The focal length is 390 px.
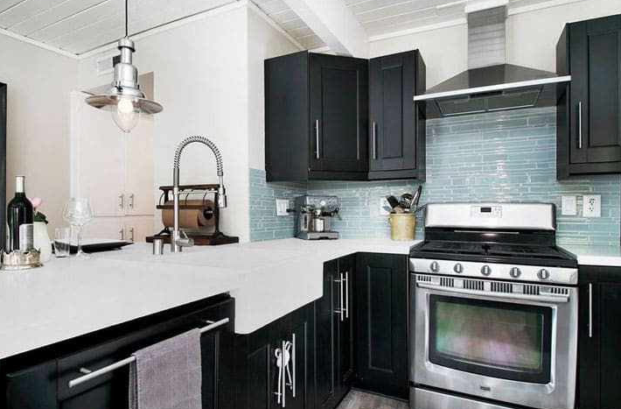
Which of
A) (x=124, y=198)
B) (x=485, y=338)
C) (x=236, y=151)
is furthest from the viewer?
(x=124, y=198)

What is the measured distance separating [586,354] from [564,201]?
102cm

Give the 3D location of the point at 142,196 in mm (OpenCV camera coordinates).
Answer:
(-1600, -74, 3592)

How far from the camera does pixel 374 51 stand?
3.12 meters

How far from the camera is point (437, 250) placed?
225cm

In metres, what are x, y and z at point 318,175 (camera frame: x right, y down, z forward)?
(0.05, -0.19, 2.55)

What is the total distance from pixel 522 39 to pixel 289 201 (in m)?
1.93

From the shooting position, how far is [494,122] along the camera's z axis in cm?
273

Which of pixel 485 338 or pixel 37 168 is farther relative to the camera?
pixel 37 168

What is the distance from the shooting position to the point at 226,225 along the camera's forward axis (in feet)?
8.20

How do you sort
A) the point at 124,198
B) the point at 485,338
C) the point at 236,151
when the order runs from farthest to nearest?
the point at 124,198, the point at 236,151, the point at 485,338

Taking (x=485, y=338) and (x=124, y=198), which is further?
(x=124, y=198)

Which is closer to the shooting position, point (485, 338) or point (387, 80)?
point (485, 338)

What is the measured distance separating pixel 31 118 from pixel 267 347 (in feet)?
8.98

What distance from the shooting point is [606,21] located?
7.31 ft

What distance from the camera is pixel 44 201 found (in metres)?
2.93

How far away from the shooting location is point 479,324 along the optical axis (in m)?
2.08

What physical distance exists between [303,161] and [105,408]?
190cm

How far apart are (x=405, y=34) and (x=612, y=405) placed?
263 cm

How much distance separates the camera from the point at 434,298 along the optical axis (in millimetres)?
2172

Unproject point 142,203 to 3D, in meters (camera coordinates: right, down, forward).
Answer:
(-1.60, -0.01, 3.59)

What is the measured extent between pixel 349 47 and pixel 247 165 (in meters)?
1.09

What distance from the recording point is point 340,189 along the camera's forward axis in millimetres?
3153
